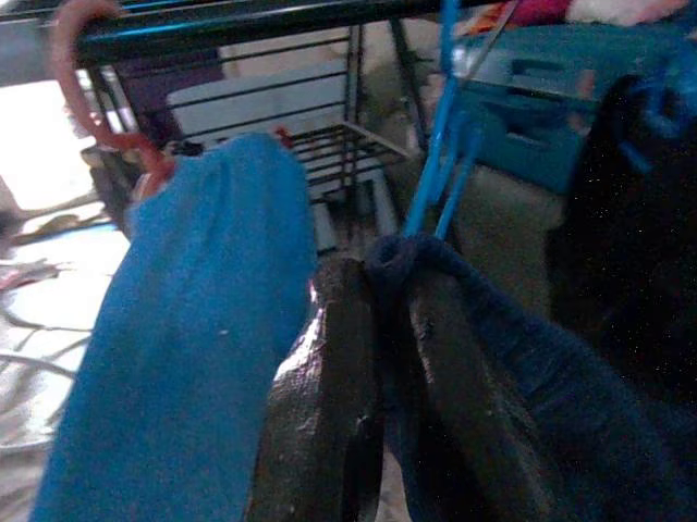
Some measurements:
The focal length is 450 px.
In camera coordinates, the point at (612, 393) has a depth of nine centimetres.
The range from the camera to the point at (435, 445) is six centimetres.
The distance separating the point at (435, 445) and the point at (612, 393) is roughly five centimetres.
The scene depth at the point at (581, 445) is eight centimetres.
The point at (278, 383) is at a depth of seven centimetres.
Of the point at (427, 384) and the point at (459, 266), the one sitting further away is the point at (459, 266).
The estimated depth of the point at (415, 452) from the camera is seven centimetres.
